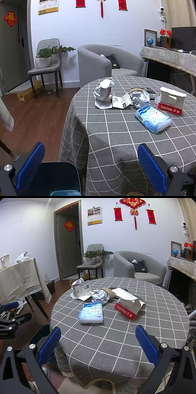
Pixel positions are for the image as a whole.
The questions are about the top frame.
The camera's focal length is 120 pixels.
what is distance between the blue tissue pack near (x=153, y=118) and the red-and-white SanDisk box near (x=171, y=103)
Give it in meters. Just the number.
0.111
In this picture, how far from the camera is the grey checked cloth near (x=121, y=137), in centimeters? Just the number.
20.1
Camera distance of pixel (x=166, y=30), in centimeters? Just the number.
152.7
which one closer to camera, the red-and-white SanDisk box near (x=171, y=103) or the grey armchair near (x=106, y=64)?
red-and-white SanDisk box
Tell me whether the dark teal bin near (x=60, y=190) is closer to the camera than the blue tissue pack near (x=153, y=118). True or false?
false
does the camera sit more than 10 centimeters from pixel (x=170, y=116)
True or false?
true
